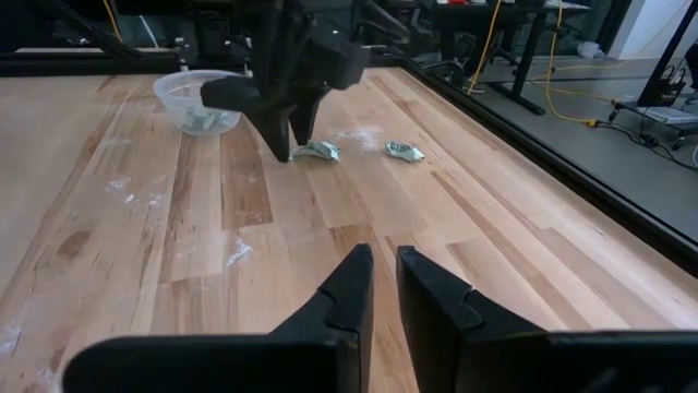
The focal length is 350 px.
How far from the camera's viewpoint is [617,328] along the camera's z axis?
0.789ft

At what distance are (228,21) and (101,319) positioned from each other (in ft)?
1.825

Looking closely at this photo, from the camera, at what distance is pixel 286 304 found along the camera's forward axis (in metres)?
0.241

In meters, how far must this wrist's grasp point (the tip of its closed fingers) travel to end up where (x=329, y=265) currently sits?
0.170

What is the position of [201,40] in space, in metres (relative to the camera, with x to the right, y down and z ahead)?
(-0.268, -0.276, 0.616)

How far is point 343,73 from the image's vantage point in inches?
12.28

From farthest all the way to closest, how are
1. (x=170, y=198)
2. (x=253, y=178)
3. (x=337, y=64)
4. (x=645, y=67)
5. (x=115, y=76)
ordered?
(x=645, y=67) > (x=115, y=76) > (x=253, y=178) > (x=170, y=198) > (x=337, y=64)

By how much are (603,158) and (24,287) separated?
2.798 meters

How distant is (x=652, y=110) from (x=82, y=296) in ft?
11.864

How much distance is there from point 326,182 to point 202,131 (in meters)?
0.183

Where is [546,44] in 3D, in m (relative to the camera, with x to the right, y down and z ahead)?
(2.004, -1.597, 3.631)

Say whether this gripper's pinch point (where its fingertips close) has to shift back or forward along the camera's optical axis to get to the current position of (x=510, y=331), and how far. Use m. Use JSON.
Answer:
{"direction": "back", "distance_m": 0.052}

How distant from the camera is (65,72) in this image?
57.5 cm

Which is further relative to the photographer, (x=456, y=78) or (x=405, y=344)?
(x=456, y=78)

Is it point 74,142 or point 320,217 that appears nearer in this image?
point 320,217

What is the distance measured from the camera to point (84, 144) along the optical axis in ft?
1.310

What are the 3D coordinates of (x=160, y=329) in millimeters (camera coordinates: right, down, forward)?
(-121, 82, 220)

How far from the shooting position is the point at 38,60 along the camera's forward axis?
57.6cm

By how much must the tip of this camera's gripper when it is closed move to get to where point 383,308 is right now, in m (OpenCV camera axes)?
(0.010, 0.057, 0.134)

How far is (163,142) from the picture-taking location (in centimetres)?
41.4

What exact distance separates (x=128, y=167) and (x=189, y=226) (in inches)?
5.10

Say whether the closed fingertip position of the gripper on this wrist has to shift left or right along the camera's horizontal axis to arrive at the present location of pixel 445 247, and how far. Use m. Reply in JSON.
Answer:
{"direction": "right", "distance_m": 0.067}

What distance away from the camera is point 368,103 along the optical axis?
0.560 metres

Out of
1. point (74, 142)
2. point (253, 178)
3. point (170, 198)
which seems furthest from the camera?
point (74, 142)

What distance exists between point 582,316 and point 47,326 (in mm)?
352

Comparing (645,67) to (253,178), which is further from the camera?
(645,67)

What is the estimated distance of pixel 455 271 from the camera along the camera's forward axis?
0.275 metres
